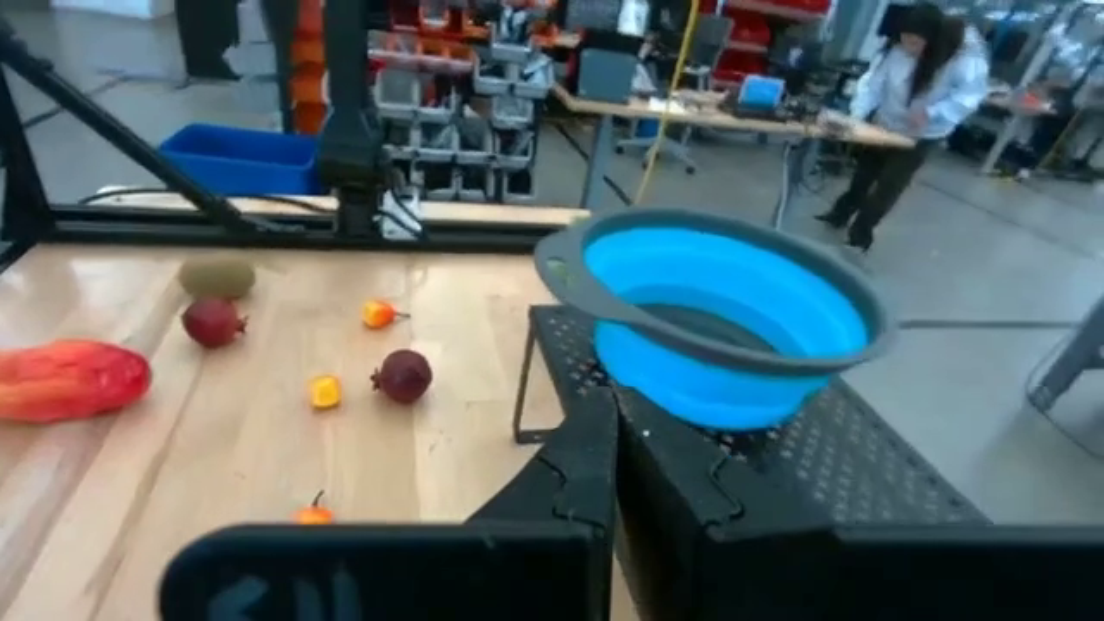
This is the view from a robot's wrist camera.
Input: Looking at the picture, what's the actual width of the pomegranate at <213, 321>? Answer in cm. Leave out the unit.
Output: 4.5
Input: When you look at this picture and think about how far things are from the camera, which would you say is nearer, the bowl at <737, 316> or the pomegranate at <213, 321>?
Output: bowl
